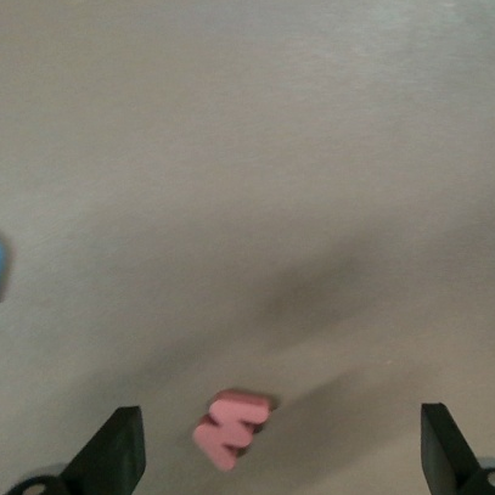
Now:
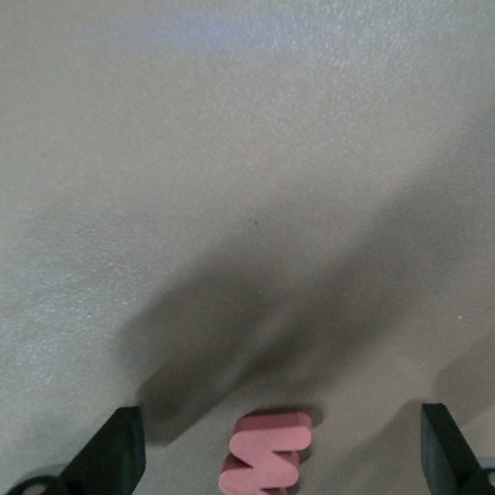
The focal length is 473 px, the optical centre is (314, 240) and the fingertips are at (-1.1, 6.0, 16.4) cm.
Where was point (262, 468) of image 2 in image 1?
[226, 430]
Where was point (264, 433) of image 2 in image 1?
[236, 405]
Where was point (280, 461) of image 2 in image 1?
[241, 428]
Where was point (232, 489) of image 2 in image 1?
[201, 439]
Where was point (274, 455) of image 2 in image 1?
[238, 423]
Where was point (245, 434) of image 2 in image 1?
[221, 403]
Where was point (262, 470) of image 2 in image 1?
[226, 431]
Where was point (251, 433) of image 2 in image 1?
[226, 403]
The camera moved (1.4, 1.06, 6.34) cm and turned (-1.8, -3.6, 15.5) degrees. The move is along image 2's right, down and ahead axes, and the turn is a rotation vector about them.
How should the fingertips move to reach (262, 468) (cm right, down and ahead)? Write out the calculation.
Same point in image 1: (226, 430)
Lens distortion: small
With the camera's turn undone = (226, 430) rotated by (1.8, 3.6, -15.5) degrees = (308, 424)
Shift in x = 308 - 262 = 46 px
Pixels from centre = 308 - 314 = -6 px
Depth = (focal length * move right - pixels from centre * move ahead) / shift = (473 * 1.4 - (-6) * 6.34) / 46 = (662.2 - (-38.04)) / 46 = 700.24 / 46 = 15.2 cm
Right of the camera = (x - centre x) * depth / focal length = (262 - 314) * 15.2 / 473 = -1.7 cm
Down from the camera = (y - centre y) * depth / focal length = (468 - 240) * 15.2 / 473 = 7.3 cm
From the fingertips = (right, down, depth) - fingertips = (-1.7, 7.3, 15.2) - (-1.1, 6.0, 16.4) = (-0.6, 1.3, -1.2) cm
Between the fingers? maybe
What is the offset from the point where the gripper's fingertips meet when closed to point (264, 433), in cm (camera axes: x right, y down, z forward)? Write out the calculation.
Same point in image 1: (236, 405)
Lens distortion: small
With the camera's turn undone = (236, 405) rotated by (1.8, 3.6, -15.5) degrees = (311, 398)
Shift in x = 311 - 264 = 47 px
Pixels from centre = 311 - 314 = -3 px
Depth = (focal length * move right - pixels from centre * move ahead) / shift = (473 * 1.4 - (-3) * 6.34) / 47 = (662.2 - (-19.02)) / 47 = 681.22 / 47 = 14.5 cm
Right of the camera = (x - centre x) * depth / focal length = (264 - 314) * 14.5 / 473 = -1.5 cm
Down from the camera = (y - centre y) * depth / focal length = (433 - 240) * 14.5 / 473 = 5.9 cm
From the fingertips = (right, down, depth) - fingertips = (-1.5, 5.9, 14.5) - (-1.1, 6.0, 16.4) = (-0.4, -0.1, -1.9) cm
Between the fingers? yes
